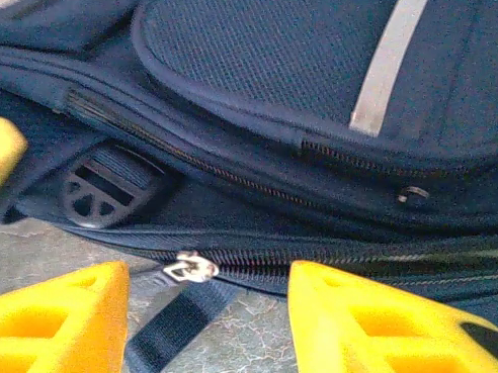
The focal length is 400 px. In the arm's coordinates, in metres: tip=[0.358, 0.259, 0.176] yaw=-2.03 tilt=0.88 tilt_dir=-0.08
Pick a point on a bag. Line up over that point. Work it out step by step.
Bag: at (307, 94)
Spot straight below the gripper: (260, 278)
Gap right in the picture ≈ 0.020 m
Gap up in the picture ≈ 0.061 m
Picture right, in the arm's axes = (cos(yaw), sin(yaw)) = (cos(-2.03), sin(-2.03)) = (-0.443, -0.896)
Picture up, in the arm's axes = (-sin(yaw), cos(yaw)) = (0.896, -0.443)
Move = gap right * picture right + gap up * picture up = 0.020 * (-0.443, -0.896) + 0.061 * (0.896, -0.443) = (0.046, -0.045) m
Goal = tip + move = (0.358, 0.259) + (0.046, -0.045) = (0.404, 0.214) m
Distance to move = sqrt(0.046^2 + (-0.045)^2) = 0.064 m
Lined up already (within 0.02 m)? 0.064 >= 0.02, so no
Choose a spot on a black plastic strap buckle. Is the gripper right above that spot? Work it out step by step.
Black plastic strap buckle: at (115, 182)
Spot straight below the gripper: (260, 278)
Gap right in the picture ≈ -0.051 m
Gap up in the picture ≈ 0.034 m
Picture right, in the arm's axes = (cos(yaw), sin(yaw)) = (cos(-2.03), sin(-2.03)) = (-0.443, -0.896)
Picture up, in the arm's axes = (-sin(yaw), cos(yaw)) = (0.896, -0.443)
Move = gap right * picture right + gap up * picture up = -0.051 * (-0.443, -0.896) + 0.034 * (0.896, -0.443) = (0.053, 0.031) m
Goal = tip + move = (0.358, 0.259) + (0.053, 0.031) = (0.411, 0.290) m
Distance to move = sqrt(0.053^2 + 0.031^2) = 0.061 m
Lined up (within 0.02 m)? 0.061 >= 0.02, so no
